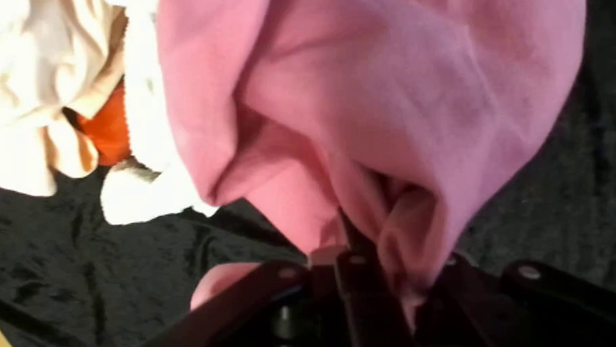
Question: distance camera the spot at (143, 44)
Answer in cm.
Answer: roughly 31.3 cm

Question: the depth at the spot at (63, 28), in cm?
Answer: roughly 28.5 cm

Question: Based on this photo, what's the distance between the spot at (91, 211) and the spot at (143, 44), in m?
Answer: roughly 0.240 m

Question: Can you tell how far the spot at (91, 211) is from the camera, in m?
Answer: roughly 0.488 m

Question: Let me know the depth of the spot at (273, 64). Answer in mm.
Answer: roughly 139 mm

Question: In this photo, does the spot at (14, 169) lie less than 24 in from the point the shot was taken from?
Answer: yes

